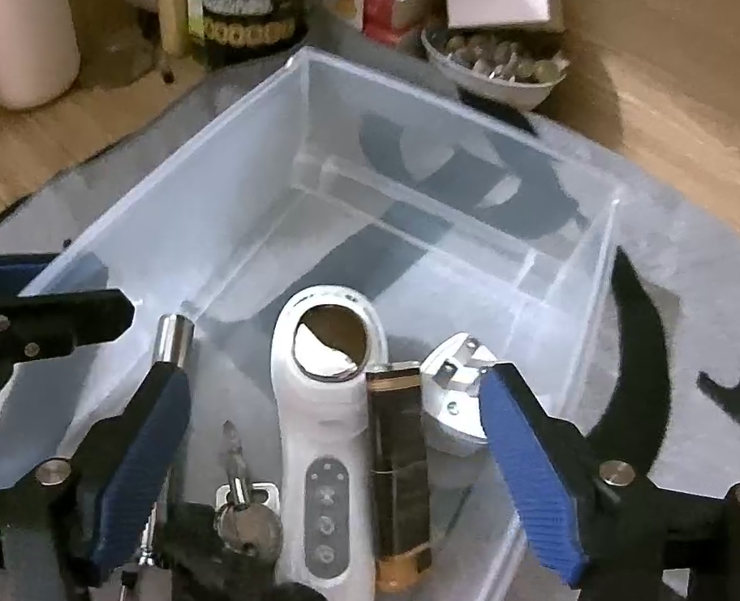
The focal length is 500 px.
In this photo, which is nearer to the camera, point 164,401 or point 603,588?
point 603,588

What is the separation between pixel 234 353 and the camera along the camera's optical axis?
211 mm

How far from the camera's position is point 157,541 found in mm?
148

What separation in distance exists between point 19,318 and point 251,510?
3.95 inches

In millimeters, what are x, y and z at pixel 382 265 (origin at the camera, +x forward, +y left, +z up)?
(248, -6, 17)

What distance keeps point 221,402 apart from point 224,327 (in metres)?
0.036

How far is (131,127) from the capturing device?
0.307 meters

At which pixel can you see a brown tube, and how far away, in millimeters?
[399, 482], 160 millimeters

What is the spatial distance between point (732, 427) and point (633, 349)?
0.257 ft

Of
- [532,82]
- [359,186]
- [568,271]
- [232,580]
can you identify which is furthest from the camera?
[532,82]

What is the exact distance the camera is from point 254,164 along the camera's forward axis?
221 millimetres

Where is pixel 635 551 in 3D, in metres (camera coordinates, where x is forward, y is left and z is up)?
(0.061, -0.040, -0.039)

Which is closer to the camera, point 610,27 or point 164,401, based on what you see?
point 164,401

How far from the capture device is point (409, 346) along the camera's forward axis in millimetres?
224

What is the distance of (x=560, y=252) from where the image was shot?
232mm

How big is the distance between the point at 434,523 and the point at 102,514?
142mm

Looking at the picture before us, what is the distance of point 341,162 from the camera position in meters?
0.258

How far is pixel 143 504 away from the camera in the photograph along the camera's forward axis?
0.266ft
